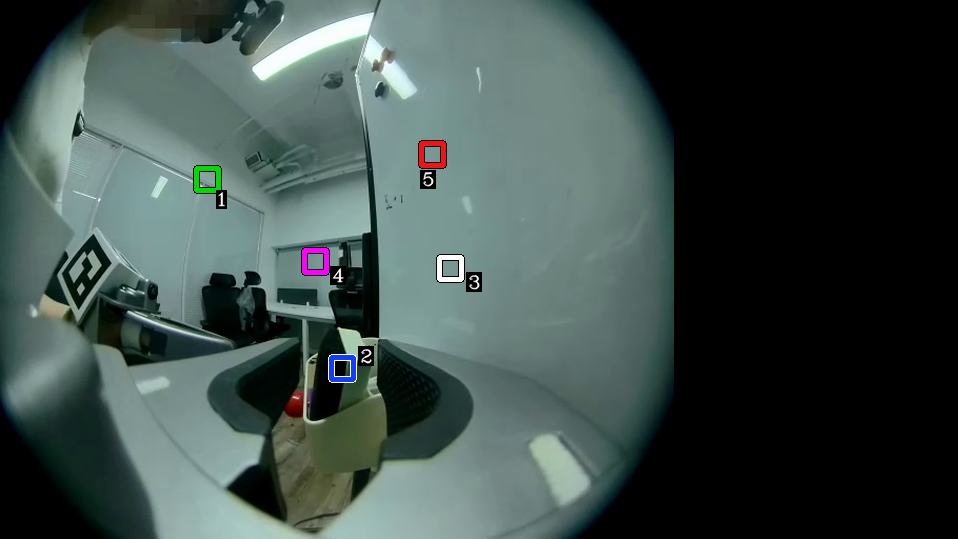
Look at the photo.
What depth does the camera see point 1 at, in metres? 1.71m
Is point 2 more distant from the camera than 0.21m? no
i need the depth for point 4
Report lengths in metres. 2.58m
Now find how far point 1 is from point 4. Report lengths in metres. 2.05m
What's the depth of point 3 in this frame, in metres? 0.10m
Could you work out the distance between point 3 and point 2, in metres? 0.10m
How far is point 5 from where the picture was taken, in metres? 0.11m
